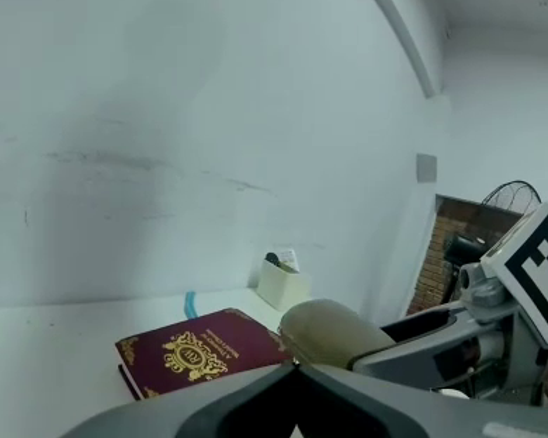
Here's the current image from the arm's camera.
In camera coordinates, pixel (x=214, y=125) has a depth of 46.8 cm.
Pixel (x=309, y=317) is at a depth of 16.8 cm.
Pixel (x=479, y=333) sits 8.1 cm from the camera.
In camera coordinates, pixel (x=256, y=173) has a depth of 55.9 cm.
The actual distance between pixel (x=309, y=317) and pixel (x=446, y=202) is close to 182.0 cm.
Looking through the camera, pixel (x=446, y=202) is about 140.2 cm away.
